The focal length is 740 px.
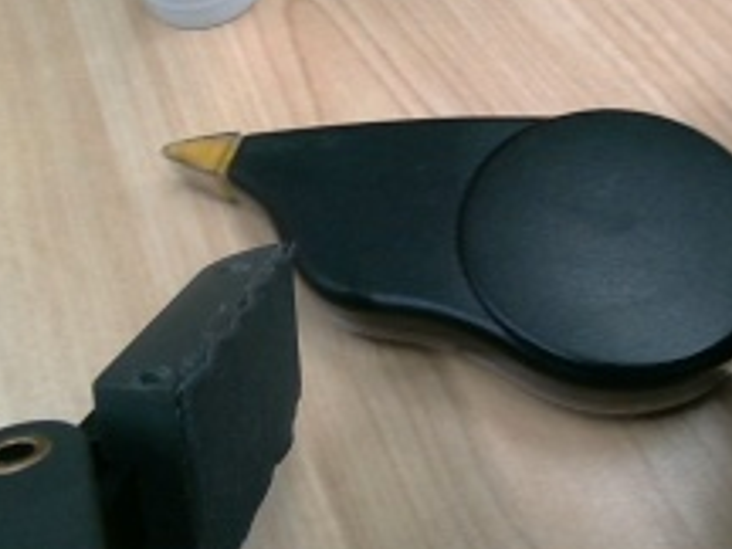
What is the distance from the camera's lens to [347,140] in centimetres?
12.3

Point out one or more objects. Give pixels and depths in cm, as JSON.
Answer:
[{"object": "black correction-tape dispenser", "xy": [526, 249], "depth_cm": 10.5}]

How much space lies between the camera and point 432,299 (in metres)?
0.106

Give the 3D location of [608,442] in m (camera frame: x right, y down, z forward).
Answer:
(0.036, 0.025, 0.107)

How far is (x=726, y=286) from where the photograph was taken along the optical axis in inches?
3.84

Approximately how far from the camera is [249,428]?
8.0cm

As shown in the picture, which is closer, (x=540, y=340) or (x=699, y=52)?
(x=540, y=340)

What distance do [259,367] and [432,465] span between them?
0.040 meters

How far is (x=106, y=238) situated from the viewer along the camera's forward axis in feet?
0.462

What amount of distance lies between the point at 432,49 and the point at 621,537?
10.2 centimetres

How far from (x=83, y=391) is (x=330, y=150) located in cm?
5.5

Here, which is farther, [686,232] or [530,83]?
[530,83]

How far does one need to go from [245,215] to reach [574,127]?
61 mm

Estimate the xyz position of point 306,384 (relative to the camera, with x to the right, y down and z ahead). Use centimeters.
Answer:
(-0.9, 1.7, 12.0)

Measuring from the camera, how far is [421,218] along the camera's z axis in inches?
4.42

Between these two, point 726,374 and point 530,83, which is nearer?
point 726,374

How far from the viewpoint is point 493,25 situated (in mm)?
155

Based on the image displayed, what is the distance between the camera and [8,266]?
141 millimetres
